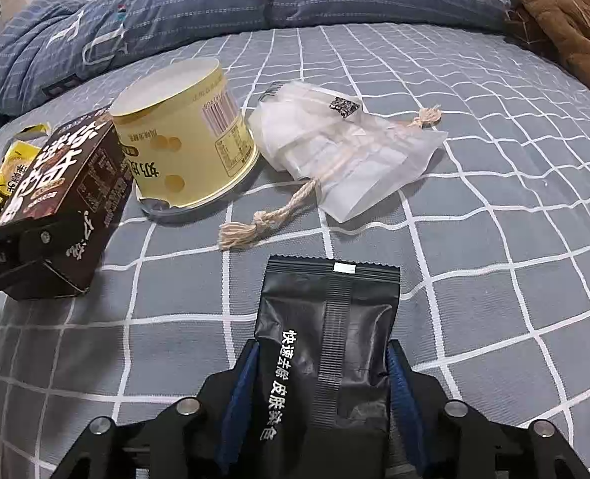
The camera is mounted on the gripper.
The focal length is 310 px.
nearer the camera? the black sachet seen at 328,329 or the white drawstring bag seen at 348,149
black sachet
nearer the camera? point 218,193 or point 465,396
point 465,396
nearer the camera? point 311,259 or point 289,190
point 311,259
